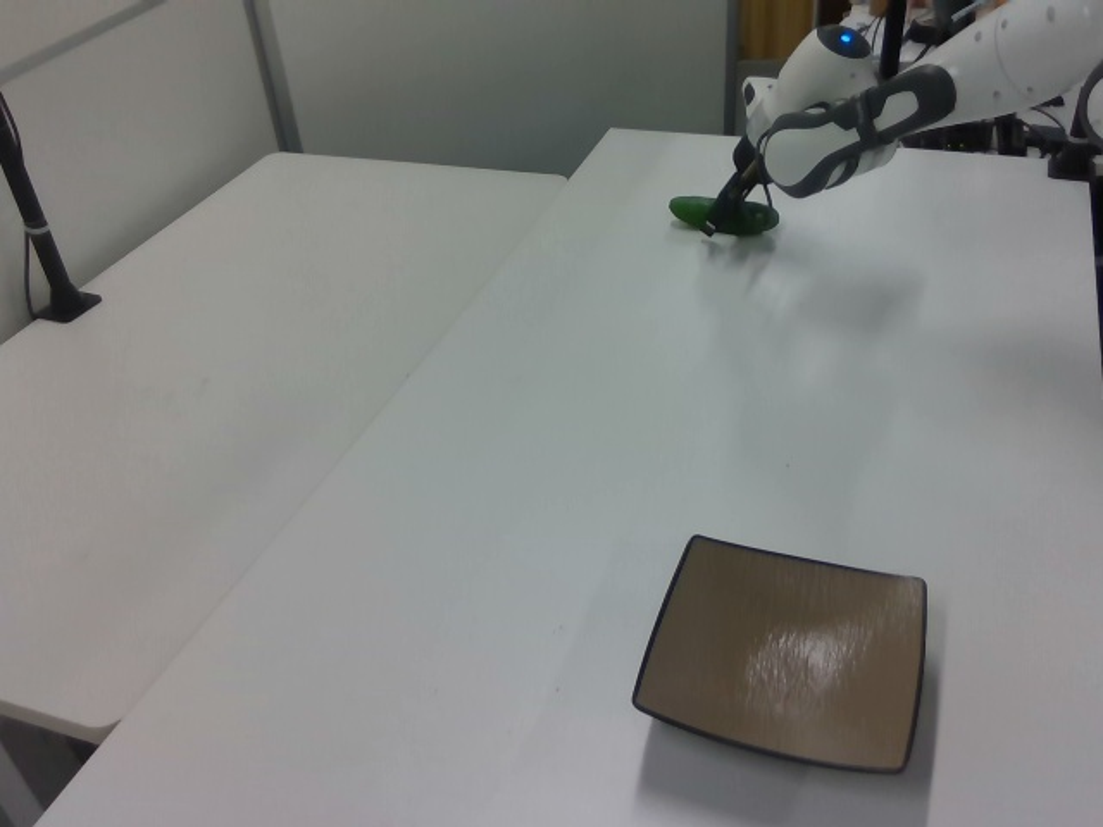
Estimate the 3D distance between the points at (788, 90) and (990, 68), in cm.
29.3
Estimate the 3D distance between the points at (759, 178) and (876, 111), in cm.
30.1
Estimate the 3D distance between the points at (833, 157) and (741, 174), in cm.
24.9
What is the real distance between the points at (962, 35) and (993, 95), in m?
0.074
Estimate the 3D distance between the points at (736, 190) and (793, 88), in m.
0.181
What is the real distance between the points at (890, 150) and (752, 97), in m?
0.212
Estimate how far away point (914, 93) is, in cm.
112.5
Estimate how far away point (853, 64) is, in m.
1.269
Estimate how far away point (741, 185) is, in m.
1.474
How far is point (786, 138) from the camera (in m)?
1.251
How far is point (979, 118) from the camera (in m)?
1.130
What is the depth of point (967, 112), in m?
1.119
